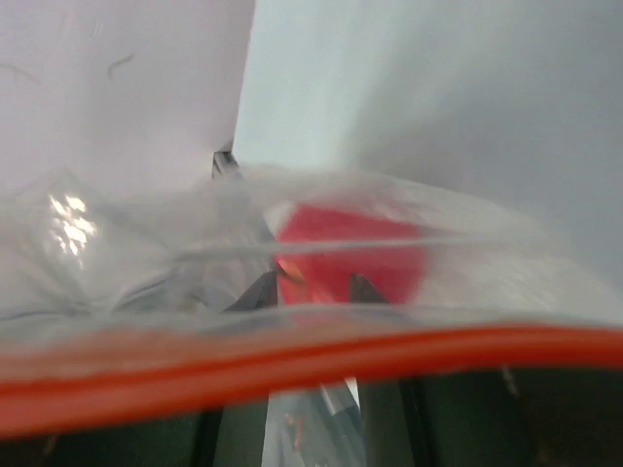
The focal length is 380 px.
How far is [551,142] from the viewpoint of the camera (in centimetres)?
14.5

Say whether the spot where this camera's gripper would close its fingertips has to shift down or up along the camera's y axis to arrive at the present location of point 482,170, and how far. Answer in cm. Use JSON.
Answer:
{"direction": "up", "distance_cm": 4.5}

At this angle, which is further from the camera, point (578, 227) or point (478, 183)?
point (478, 183)

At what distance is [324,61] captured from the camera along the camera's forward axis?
0.883 ft

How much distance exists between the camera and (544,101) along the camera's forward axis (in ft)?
0.476

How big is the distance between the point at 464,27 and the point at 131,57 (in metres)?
0.347

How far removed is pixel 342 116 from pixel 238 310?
0.193 metres

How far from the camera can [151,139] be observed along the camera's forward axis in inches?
18.42

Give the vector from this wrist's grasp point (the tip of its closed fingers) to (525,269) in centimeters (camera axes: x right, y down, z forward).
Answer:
(9.2, -0.1, 0.9)

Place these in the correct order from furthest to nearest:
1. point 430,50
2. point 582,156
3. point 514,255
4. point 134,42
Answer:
point 134,42 > point 430,50 > point 514,255 > point 582,156

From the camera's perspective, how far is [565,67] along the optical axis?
13.8cm

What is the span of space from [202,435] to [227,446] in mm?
13

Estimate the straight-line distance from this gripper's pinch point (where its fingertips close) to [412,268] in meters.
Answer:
0.071

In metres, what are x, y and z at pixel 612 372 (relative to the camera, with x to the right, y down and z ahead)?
(0.026, 0.012, 0.032)

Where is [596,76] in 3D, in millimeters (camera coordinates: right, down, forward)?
(99, -54, 130)

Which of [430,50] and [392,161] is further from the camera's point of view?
[392,161]

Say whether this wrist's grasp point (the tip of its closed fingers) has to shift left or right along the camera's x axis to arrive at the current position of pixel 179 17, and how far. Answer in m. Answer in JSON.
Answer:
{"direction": "left", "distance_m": 0.130}

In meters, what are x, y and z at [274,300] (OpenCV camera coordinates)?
(-0.012, 0.023, 0.129)

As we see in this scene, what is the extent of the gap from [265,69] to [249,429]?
1.103 ft

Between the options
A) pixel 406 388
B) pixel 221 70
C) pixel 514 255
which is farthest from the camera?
pixel 221 70

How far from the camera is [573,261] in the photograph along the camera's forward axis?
14.4 cm

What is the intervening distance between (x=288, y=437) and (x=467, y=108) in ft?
1.215

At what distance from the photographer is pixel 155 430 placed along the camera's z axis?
1.78 inches

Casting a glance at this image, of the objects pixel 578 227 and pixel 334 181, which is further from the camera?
pixel 334 181

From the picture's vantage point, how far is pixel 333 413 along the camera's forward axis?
35.1 cm

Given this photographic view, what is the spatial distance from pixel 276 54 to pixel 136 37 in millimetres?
157

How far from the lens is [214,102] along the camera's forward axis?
466 millimetres
